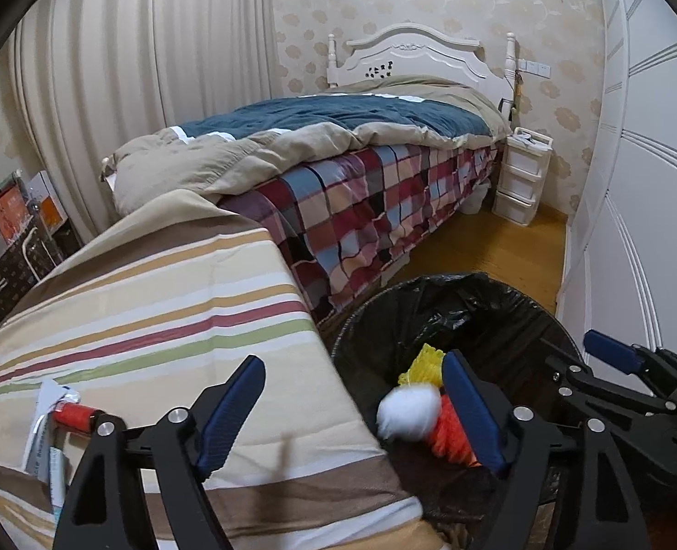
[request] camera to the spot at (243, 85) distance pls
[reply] 177.6 centimeters.
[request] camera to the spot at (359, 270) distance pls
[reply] 69.3 centimeters.
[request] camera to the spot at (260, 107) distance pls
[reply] 137.7 centimeters.
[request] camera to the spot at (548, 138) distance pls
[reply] 125.6 centimeters.
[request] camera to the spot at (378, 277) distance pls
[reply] 78.2 centimeters.
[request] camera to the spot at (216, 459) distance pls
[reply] 6.6 centimeters.
